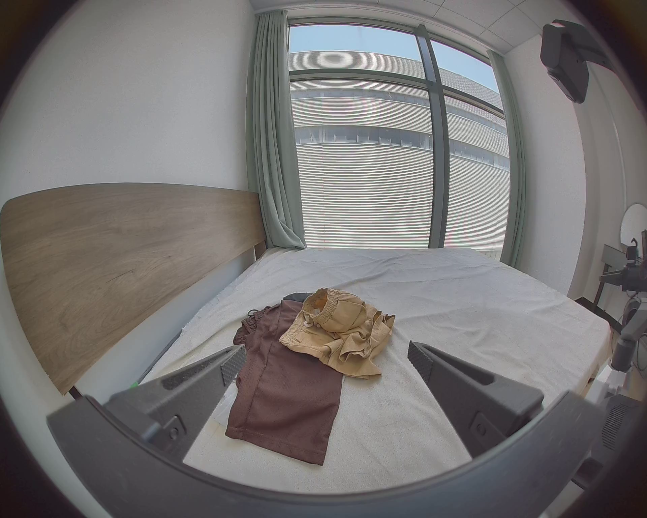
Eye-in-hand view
I wonder if the point at (267,192) is further away from the camera than the point at (348,286). Yes or no? Answer: yes
which one closer to camera, the point at (412,116) or the point at (219,125)? Answer: The point at (219,125) is in front.
For this photo, is the point at (247,329) or the point at (301,260) closer to the camera? Answer: Pretty sure it's the point at (247,329).
depth of the point at (457,256)
A rough figure will do. Answer: The depth is 1.20 metres.
The point at (412,116) and the point at (301,260): distance? A rough figure will do. Answer: About 1.69 metres.
Between the point at (219,125) and the point at (267,192), how far is it? A rough figure will do. Answer: I get 0.58 metres.
